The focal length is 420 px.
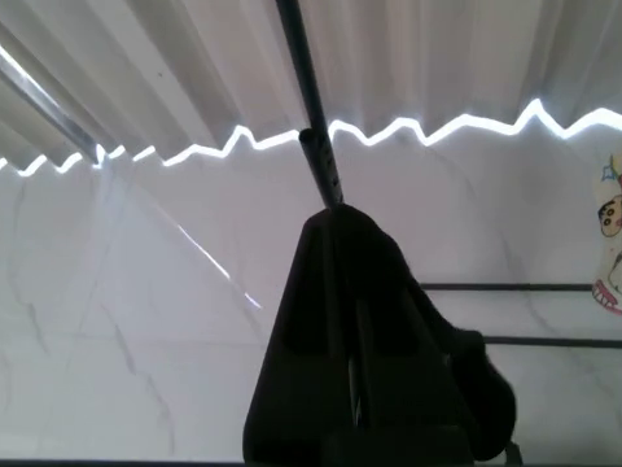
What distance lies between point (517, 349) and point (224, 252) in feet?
2.82

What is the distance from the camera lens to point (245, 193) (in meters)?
1.39

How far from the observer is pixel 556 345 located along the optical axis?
104.0 cm

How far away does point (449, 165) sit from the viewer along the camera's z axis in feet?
4.18

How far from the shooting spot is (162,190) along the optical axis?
1.46 m

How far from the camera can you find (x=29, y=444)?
1.16m

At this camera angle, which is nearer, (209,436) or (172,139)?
(209,436)

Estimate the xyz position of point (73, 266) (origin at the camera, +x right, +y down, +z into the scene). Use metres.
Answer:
(-0.812, 0.113, 1.410)

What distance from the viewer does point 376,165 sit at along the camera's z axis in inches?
52.30

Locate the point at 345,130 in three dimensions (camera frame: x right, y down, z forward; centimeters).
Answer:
(11.2, -33.9, 138.9)

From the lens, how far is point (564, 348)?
1.03 metres

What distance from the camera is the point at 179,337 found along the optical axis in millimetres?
1233

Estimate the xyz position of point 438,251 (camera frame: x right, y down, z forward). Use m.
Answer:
(0.360, 0.049, 1.201)

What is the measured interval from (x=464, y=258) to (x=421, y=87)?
1.572 ft

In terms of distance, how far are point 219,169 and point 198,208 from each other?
0.497 ft

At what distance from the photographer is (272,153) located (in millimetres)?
1403

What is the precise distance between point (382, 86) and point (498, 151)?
1.297ft

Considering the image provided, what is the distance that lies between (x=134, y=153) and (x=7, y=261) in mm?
599

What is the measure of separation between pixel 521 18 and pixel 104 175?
1385 mm
